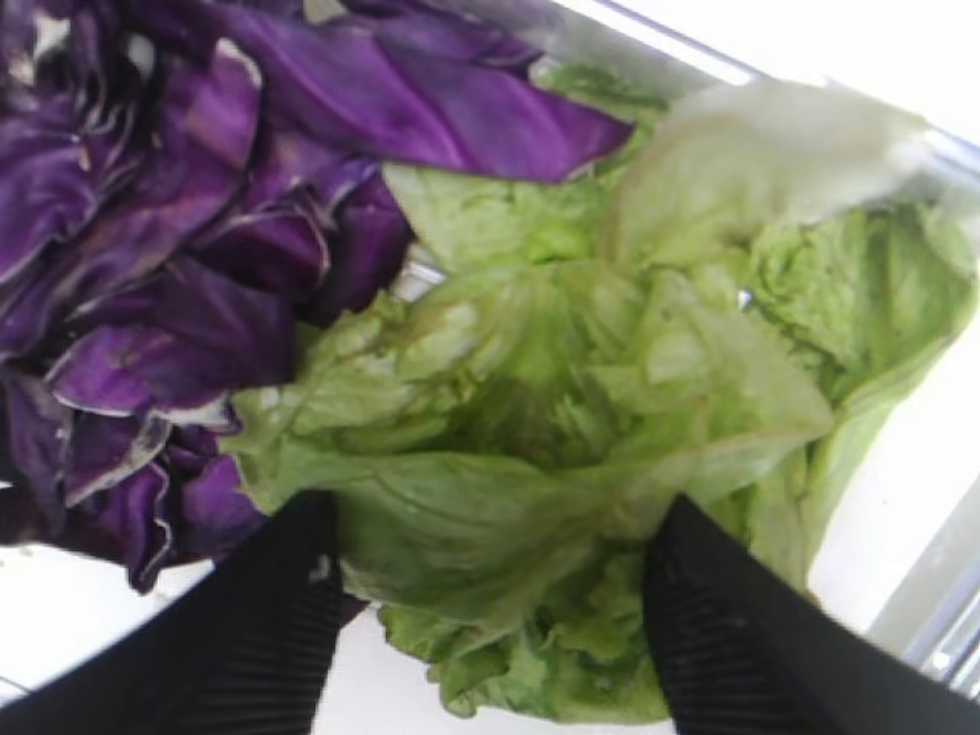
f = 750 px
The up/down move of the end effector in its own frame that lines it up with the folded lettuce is 0.017 metres up.
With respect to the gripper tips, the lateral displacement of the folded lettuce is 0.013 metres to the right.
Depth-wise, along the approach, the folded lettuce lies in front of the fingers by 0.020 metres.
